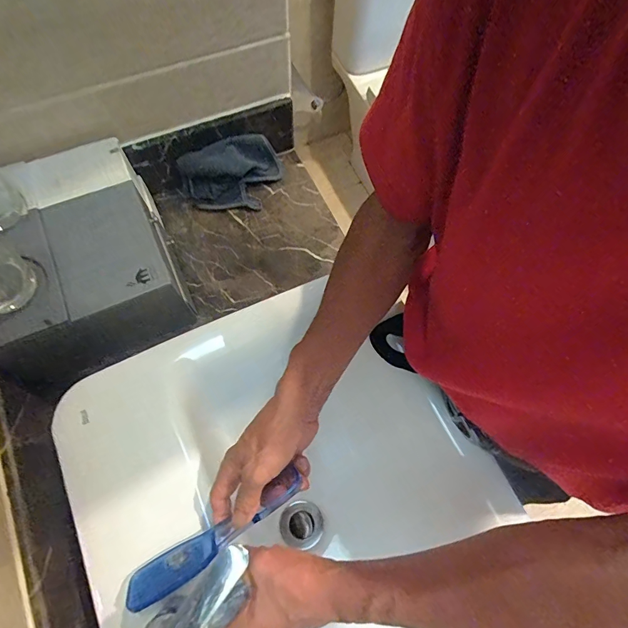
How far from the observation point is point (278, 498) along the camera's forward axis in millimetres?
356

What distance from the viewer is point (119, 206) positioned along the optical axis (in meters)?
0.52

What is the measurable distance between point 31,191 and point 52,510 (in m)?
0.39

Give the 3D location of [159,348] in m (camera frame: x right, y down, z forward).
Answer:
(-0.189, 0.043, 0.470)

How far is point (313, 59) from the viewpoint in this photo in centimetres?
114.9

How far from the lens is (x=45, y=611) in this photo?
1.233ft

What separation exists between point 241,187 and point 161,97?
165mm

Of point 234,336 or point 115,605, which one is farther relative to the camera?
point 234,336

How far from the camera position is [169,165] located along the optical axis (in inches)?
24.16

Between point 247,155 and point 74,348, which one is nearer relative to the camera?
point 74,348

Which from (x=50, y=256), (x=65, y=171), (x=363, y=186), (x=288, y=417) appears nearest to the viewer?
(x=288, y=417)

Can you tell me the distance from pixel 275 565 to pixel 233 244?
18.14 inches

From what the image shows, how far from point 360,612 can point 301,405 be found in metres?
0.16

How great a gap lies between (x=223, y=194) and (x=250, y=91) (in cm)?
15.6

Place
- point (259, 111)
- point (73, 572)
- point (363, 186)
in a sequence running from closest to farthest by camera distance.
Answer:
point (73, 572)
point (259, 111)
point (363, 186)

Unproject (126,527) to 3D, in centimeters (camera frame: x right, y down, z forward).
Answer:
(-20.1, 22.8, 40.7)

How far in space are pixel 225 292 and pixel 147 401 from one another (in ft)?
0.67

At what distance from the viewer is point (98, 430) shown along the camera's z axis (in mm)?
435

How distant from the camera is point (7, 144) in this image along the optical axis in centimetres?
53.3

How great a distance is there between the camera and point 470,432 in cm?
41.2

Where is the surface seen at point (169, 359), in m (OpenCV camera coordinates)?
(-0.175, 0.056, 0.466)

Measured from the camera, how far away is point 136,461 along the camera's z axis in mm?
436
